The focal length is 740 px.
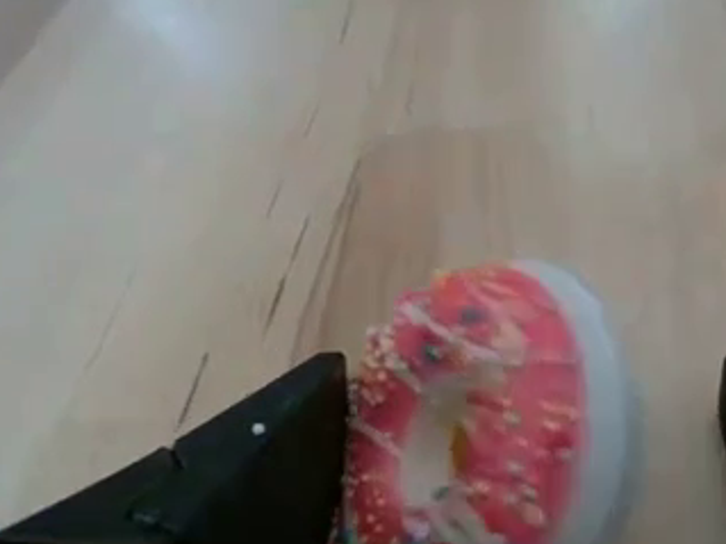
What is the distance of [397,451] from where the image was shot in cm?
9.1

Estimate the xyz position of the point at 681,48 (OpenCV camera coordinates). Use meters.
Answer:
(0.074, -0.052, 0.163)

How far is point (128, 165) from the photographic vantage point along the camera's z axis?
0.178 m

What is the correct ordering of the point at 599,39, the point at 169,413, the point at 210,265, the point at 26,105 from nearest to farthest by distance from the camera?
the point at 169,413, the point at 210,265, the point at 599,39, the point at 26,105

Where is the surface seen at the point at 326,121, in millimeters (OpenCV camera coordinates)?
(-8, -35, 173)

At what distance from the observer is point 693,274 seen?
0.121m

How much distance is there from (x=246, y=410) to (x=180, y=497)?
0.067 feet

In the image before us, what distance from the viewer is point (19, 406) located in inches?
5.40

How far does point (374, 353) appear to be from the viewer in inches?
3.97

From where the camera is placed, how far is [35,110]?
0.666ft

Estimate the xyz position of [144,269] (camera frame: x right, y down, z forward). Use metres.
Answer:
(-0.042, 0.000, 0.153)

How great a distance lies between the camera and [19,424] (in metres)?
0.134

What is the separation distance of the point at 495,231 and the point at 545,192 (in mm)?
14

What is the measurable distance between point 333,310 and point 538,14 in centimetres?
10.2

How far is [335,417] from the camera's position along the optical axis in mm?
99

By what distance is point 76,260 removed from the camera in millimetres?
160

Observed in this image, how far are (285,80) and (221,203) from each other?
0.044 m

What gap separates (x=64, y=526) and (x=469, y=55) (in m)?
0.145

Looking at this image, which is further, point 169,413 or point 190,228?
point 190,228

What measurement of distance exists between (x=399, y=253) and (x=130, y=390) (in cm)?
5.3

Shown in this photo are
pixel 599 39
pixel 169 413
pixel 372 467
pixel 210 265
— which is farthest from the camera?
pixel 599 39

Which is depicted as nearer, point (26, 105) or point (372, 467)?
point (372, 467)

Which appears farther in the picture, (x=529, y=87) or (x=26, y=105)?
(x=26, y=105)
